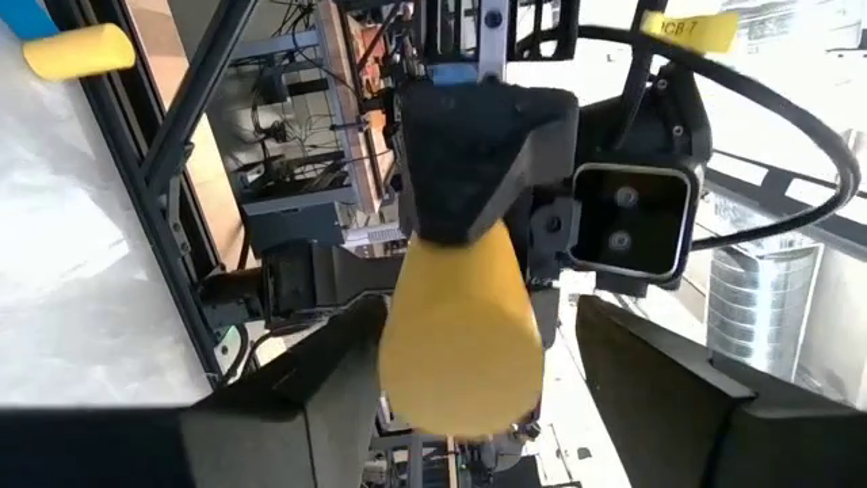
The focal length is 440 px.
Toward which side of the photo does the blue block at pixel 25,26 have to be moved to sit in line with the gripper?
right
Is the yellow cylinder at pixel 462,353 positioned on the right or on the left of the blue block at pixel 25,26, as seen in the image?
right
quick depth q: does the yellow cylinder need to go farther from the cam or closer to the cam to get to the blue block at pixel 25,26?
farther
